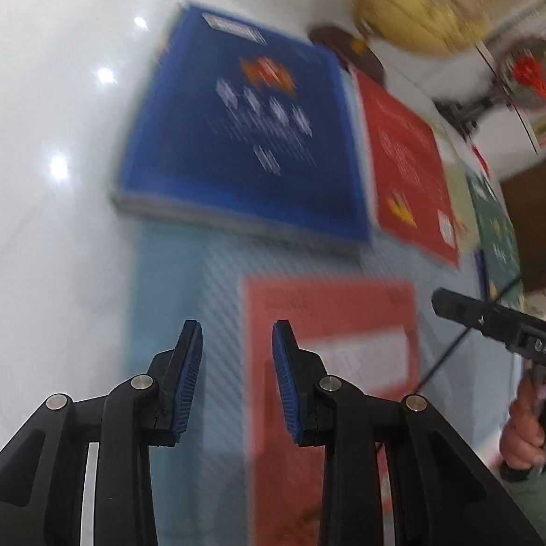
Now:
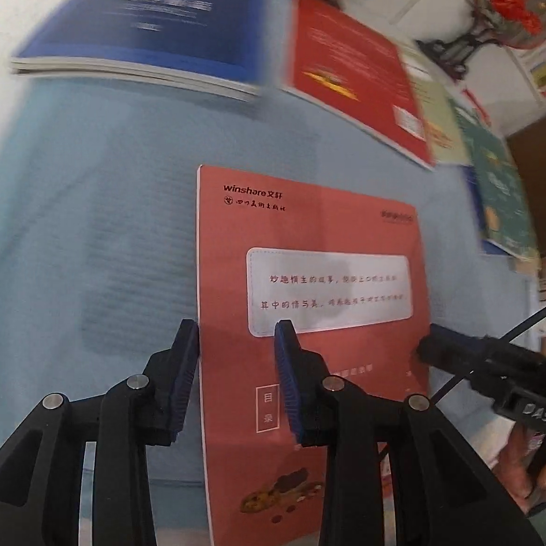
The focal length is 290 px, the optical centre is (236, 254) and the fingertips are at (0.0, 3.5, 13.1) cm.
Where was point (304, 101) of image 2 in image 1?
[386, 241]
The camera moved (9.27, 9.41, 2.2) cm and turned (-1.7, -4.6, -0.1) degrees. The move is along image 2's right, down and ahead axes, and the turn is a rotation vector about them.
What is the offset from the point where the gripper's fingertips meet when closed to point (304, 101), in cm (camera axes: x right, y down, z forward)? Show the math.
Same point in image 1: (386, 241)
Lens distortion: too large to triangulate
Depth by eye ≈ 18.5 cm
Right of the camera ≈ 5.0 cm
Down from the camera ≈ -11.0 cm
From the fingertips = (right, down, depth) − fingertips = (5.0, -11.0, 18.5) − (0.0, 3.5, 13.1) = (5.0, -14.5, 5.4) cm
Would closing now pinch that exact spot? no
